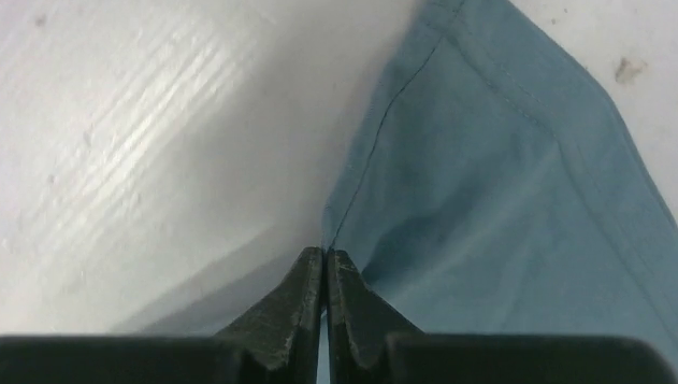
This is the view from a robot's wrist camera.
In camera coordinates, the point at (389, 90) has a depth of 15.2 cm.
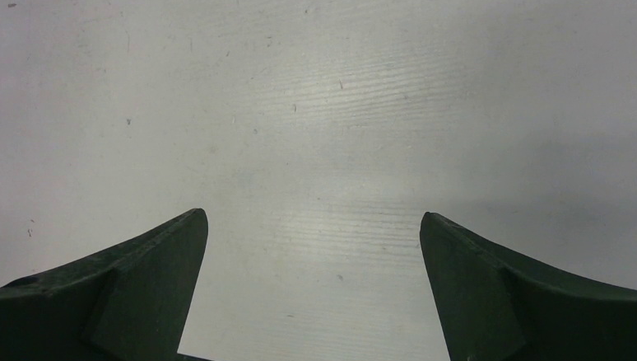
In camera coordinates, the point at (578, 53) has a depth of 19.9 cm.
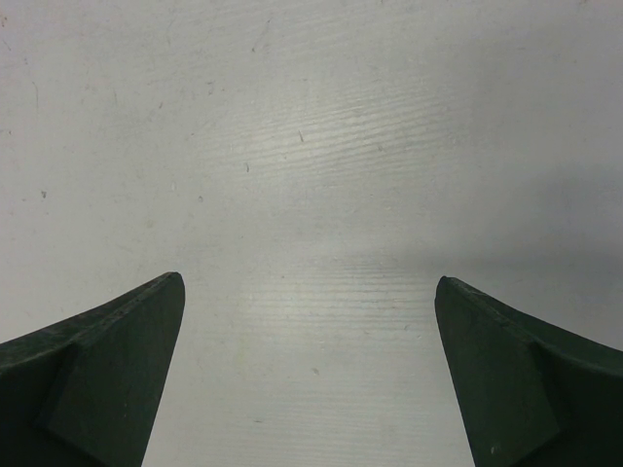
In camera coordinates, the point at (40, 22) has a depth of 28.2 cm.
